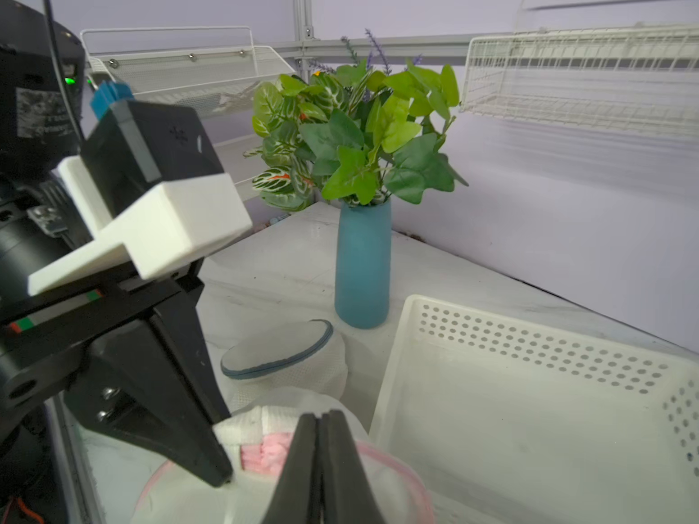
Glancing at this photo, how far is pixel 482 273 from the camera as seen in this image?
66.9 centimetres

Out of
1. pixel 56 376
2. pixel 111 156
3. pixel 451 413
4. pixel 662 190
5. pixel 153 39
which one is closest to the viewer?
pixel 111 156

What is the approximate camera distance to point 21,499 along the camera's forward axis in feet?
1.033

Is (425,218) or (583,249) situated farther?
(425,218)

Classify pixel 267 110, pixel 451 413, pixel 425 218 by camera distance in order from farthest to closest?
pixel 425 218
pixel 451 413
pixel 267 110

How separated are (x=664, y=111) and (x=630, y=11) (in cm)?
12.5

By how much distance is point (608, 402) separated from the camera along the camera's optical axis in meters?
0.446

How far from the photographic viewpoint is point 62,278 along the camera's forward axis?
105 mm

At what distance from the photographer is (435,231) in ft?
2.385

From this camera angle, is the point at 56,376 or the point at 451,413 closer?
the point at 56,376

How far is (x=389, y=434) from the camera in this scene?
38.1 cm

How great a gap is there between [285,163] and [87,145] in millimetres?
330

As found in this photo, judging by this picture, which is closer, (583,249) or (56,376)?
(56,376)

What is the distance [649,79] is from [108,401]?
63.7 cm

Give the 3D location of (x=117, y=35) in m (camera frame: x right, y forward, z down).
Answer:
(-0.395, 0.468, -0.359)

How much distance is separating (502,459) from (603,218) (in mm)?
382

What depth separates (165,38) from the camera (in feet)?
1.709

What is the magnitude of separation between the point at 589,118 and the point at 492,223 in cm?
21.1

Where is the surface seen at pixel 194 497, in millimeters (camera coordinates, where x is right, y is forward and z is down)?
(-74, 138, 104)

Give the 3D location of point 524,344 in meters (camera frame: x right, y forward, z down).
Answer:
(0.245, 0.462, 0.109)

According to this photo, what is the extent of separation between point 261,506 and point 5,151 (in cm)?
17.1

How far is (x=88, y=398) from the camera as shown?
125 mm

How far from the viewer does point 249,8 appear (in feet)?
2.056
